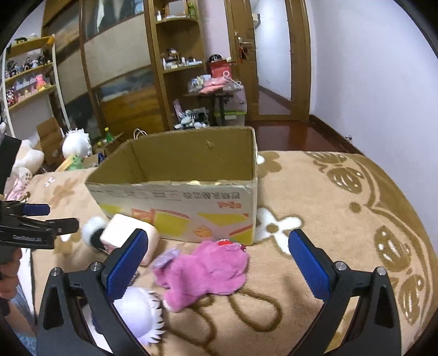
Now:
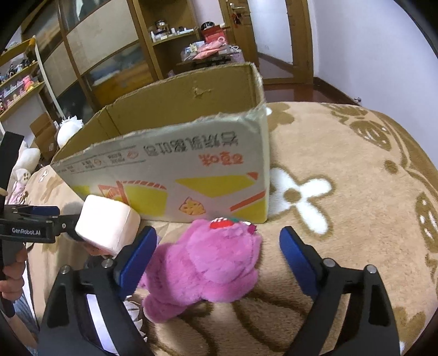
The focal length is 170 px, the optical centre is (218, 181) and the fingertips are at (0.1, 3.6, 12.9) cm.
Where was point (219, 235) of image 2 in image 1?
[224, 248]
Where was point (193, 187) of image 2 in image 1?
[208, 218]
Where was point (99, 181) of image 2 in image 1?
[134, 206]
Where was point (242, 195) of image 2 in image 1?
[238, 226]
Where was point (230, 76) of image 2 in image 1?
[236, 137]
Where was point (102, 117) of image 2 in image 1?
[126, 149]
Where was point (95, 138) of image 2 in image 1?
[120, 165]
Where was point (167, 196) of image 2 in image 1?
[189, 223]
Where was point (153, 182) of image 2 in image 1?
[181, 213]
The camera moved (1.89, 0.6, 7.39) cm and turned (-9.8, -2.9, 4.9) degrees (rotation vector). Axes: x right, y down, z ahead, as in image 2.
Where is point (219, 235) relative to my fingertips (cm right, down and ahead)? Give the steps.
In image 1: (224, 248)
Lens distortion: too large to triangulate
Estimated depth ≈ 10.4 cm
Right of the camera = (x - centre x) · depth / focal length = (219 - 218) · 10.4 / 170 = 0.1 cm
Down from the camera = (y - centre y) · depth / focal length = (235 - 181) · 10.4 / 170 = 3.3 cm
Offset = (right, down, depth) - fingertips = (0.1, 3.3, 10.4) - (0.1, 3.6, 12.9) = (0.0, -0.3, -2.5) cm
Is that point where the fingertips would close? yes
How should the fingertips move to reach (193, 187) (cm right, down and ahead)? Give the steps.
In image 1: (208, 218)
Lens distortion: small
Without the rotation = (208, 218) rotated by (9.8, 2.9, -4.9) degrees = (219, 189)
Disparity in x = 219 - 193 = 26 px
Pixels from centre = 219 - 218 = 1 px
Depth = (focal length · move right - pixels from centre · move ahead) / disparity = (170 · 1.89 - 1 · 7.39) / 26 = (321.3 - 7.39) / 26 = 313.91 / 26 = 12.1 cm
Right of the camera = (x - centre x) · depth / focal length = (193 - 218) · 12.1 / 170 = -1.8 cm
Down from the camera = (y - centre y) · depth / focal length = (187 - 181) · 12.1 / 170 = 0.4 cm
Offset = (right, down, depth) - fingertips = (-1.8, 0.4, 12.1) - (0.1, 3.6, 12.9) = (-1.9, -3.2, -0.8) cm
Is that point where the fingertips would close? no
